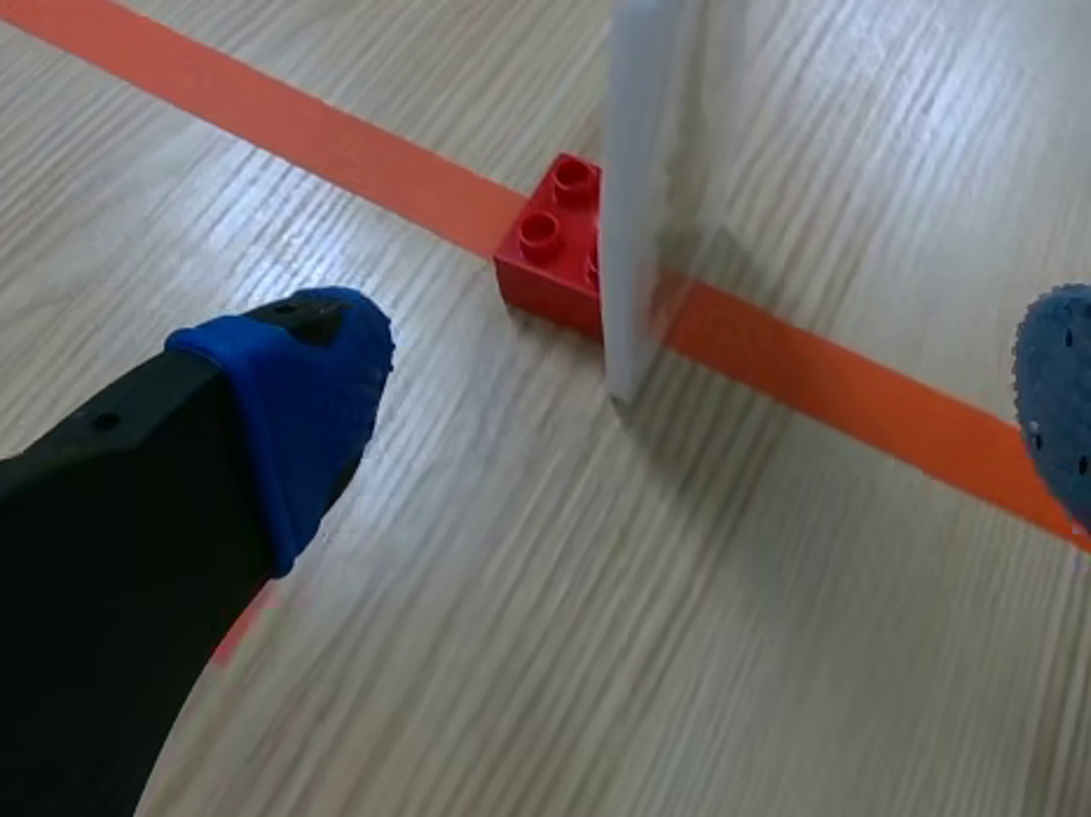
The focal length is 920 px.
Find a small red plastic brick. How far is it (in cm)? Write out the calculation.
Pixel: (546, 253)
Opposite edges: (547, 169), (547, 319)
Size in the image = 319 − 169 = 150 px
Physical size ≈ 3.4 cm
Distance from the camera = focal length × physical size / size in the image = 920 × 3.4 / 150 = 20.9 cm
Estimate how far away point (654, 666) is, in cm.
17.4
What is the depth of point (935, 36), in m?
0.26
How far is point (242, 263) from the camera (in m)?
0.21
